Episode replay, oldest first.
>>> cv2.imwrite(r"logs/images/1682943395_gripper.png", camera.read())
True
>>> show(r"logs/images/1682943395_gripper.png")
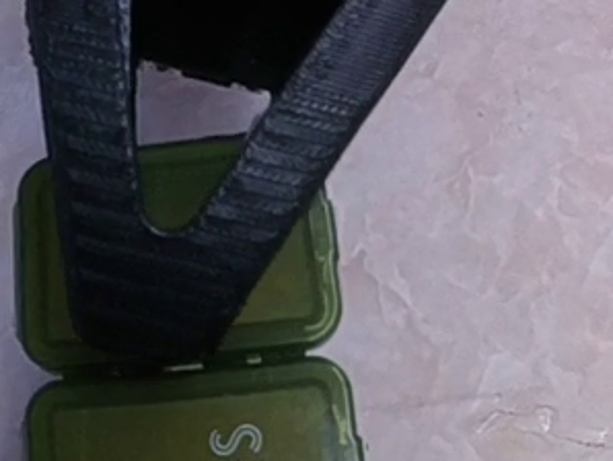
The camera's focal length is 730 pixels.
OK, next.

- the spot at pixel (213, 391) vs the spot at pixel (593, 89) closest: the spot at pixel (213, 391)
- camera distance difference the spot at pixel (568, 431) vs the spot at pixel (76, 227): 10.8 centimeters
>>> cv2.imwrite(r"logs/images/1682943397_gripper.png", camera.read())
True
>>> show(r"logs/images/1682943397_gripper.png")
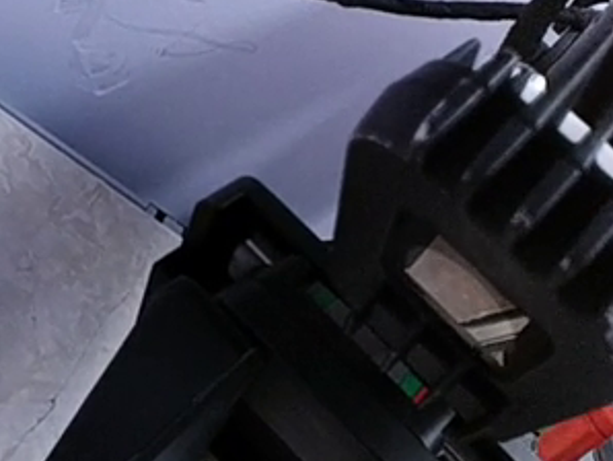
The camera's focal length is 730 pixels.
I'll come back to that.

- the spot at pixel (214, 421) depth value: 13.3 centimeters
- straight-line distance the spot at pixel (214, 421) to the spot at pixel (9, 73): 59.8 centimeters
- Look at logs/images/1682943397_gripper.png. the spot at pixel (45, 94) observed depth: 64.7 centimeters
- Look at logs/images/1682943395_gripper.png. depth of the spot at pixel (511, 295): 22.1 centimeters
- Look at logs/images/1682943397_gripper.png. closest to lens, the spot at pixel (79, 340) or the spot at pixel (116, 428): the spot at pixel (116, 428)
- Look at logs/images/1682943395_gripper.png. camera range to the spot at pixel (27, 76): 32.2 centimeters
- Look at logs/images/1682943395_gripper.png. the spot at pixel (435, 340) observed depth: 21.7 centimeters
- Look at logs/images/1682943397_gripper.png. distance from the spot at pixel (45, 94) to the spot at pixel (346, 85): 28.1 centimeters
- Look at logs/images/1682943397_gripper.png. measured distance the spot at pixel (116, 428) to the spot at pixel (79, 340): 35.1 centimeters
